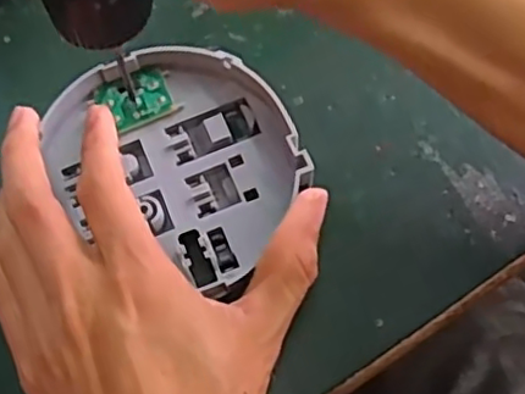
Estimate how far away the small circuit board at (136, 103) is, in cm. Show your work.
Endpoints: (94, 102), (160, 72)
Physical size: about 3.0 cm
Apparent size = sqrt((160 - 94)^2 + (102 - 72)^2) = 72 px
Focal length: about 740 px
Depth = focal length * physical size / apparent size = 740 * 3.0 / 72 = 30.8 cm
